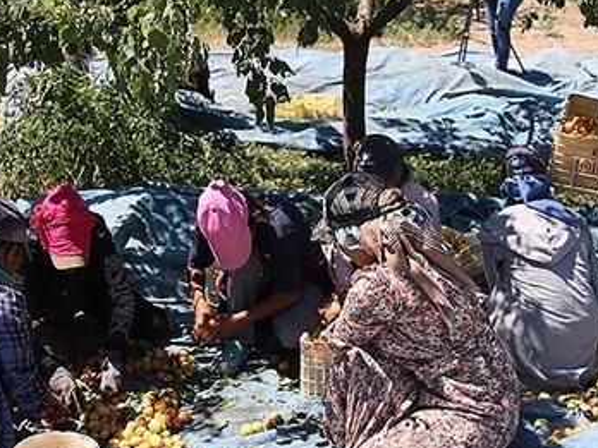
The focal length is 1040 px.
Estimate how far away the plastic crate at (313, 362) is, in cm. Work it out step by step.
Edge pixels: (315, 336), (314, 398)
Real span: about 25.8 cm
Span in pixels = sqrt((315 - 314)^2 + (398 - 336)^2) = 62 px
Depth = focal length * real span / span in pixels = 1040 * 25.8 / 62 = 432.8 cm
